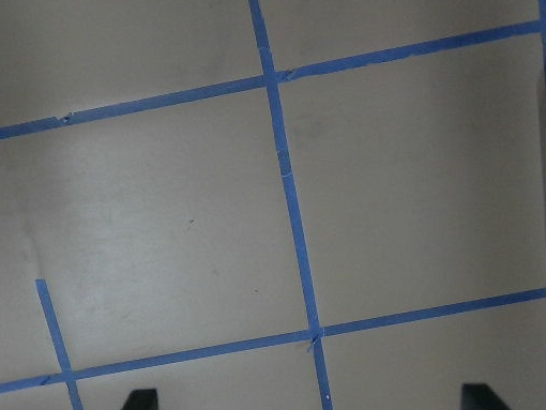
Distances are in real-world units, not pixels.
Query: Estimate the distance that separates pixel [504, 105] and pixel [183, 146]. Tell me briefly.
Result: That's roughly 0.284 meters.
Query: What's the range from the camera to pixel [504, 105]? Tell me briefly.
Result: The depth is 0.439 meters.
Query: What depth does the camera see pixel [507, 38] at? Tell me briefly.
Result: The camera is 0.429 meters from pixel [507, 38].
Query: quick q: pixel [183, 146] under 1 meter from the cam? True or false?
Result: true
Query: For this image, determine the depth of pixel [224, 187]. Tell me briefly.
Result: Estimated at 0.451 meters.
Query: Depth estimate for pixel [169, 200], please. Tell me briefly.
Result: Approximately 0.453 meters.
